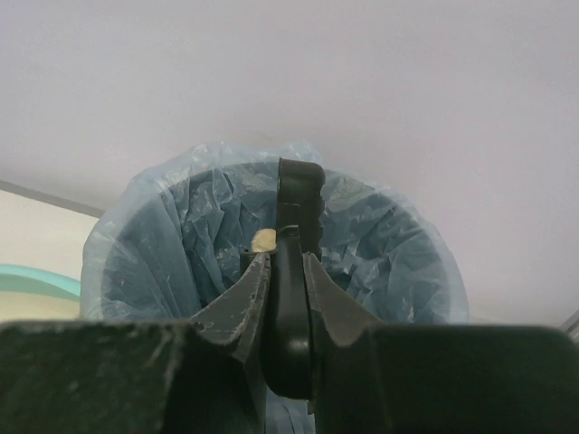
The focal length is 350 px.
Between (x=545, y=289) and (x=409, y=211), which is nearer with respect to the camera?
(x=409, y=211)

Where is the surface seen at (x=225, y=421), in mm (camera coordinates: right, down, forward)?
(-11, 35, 60)

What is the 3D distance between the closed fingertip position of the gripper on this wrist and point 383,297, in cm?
16.0

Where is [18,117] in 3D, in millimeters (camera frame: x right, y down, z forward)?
(-464, -173, 593)

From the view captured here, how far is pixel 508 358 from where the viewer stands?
32mm

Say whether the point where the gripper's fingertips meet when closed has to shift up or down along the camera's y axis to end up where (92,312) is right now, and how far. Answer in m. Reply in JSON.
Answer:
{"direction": "down", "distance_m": 0.035}

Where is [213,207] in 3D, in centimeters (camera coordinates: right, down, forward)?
(-7.0, -1.1, 31.9)

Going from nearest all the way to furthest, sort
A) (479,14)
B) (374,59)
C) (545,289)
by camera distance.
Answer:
1. (479,14)
2. (374,59)
3. (545,289)

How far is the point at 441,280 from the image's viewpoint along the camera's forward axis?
233 mm

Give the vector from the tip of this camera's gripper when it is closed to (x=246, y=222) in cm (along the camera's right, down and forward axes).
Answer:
(-4.1, -1.4, 18.7)

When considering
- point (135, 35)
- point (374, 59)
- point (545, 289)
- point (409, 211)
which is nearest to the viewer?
point (409, 211)

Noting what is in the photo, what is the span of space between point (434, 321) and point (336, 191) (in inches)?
5.63

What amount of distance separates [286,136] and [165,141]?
195 mm

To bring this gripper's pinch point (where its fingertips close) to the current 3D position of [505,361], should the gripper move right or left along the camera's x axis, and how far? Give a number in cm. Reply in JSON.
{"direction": "right", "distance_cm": 2.1}

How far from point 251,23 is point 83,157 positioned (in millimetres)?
397

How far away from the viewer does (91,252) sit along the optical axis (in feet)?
0.75

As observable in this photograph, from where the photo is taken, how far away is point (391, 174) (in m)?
0.46

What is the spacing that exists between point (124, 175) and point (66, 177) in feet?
0.47

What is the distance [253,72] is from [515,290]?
1.564ft

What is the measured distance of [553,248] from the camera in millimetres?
452

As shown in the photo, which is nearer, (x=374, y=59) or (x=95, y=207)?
(x=374, y=59)

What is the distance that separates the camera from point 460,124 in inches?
15.41

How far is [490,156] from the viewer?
0.40 metres

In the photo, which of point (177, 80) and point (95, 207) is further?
point (95, 207)

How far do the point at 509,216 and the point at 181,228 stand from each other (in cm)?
39.7

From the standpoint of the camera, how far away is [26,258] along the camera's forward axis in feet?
1.86

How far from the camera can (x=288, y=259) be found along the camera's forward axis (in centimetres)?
13.4
